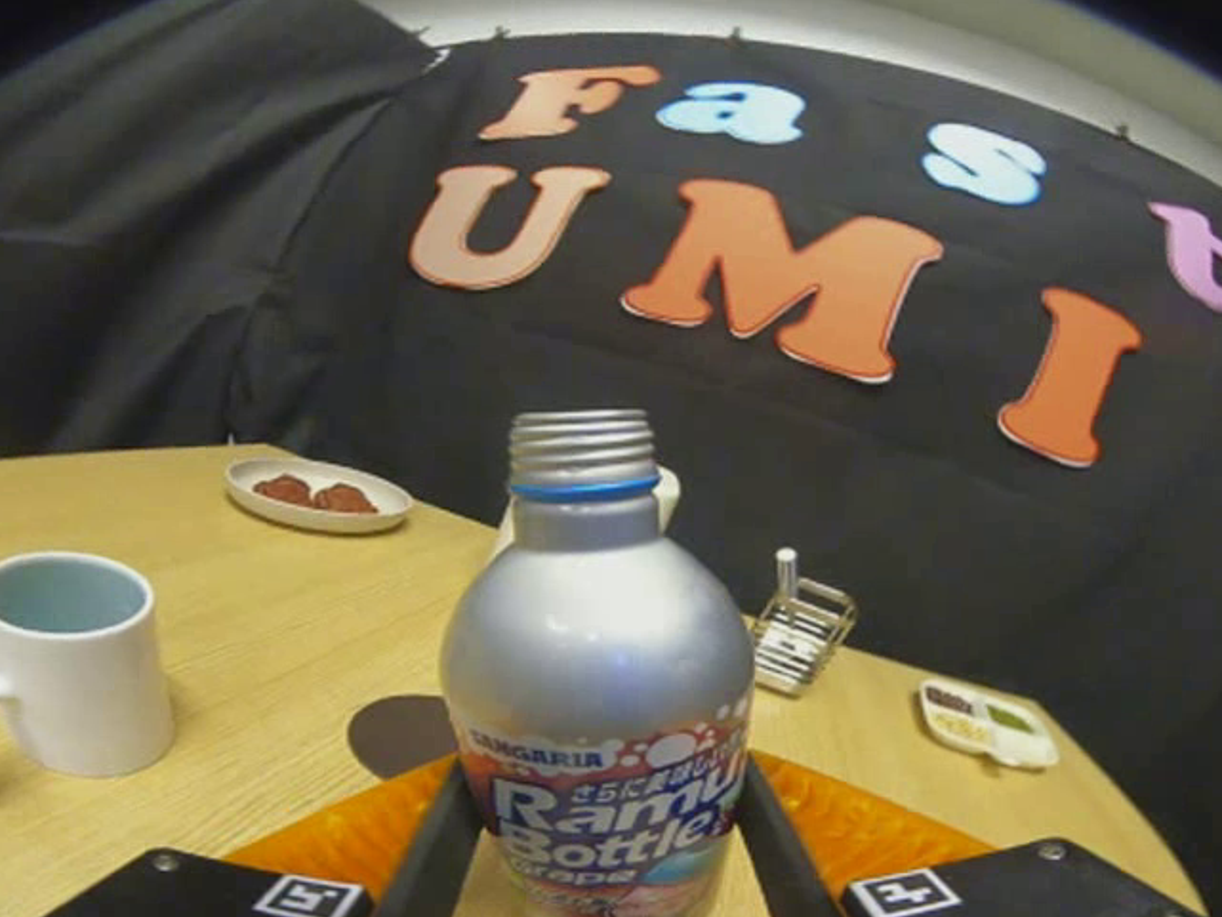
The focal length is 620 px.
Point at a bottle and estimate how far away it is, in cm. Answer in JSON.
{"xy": [597, 673], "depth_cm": 10.1}
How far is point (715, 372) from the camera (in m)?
0.736
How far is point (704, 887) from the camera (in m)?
0.135
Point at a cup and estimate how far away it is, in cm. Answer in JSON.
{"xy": [67, 662], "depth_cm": 14.1}
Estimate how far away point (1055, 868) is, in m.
0.066
